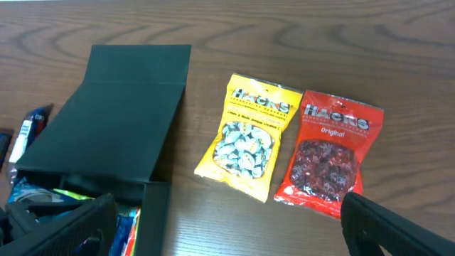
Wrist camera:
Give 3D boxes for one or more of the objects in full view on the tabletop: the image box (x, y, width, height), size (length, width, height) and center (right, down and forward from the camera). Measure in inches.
- yellow candy bag: [195, 74, 107, 128]; [6.6, 4.3, 1.2]; [1.3, 0.3, 13.7] in

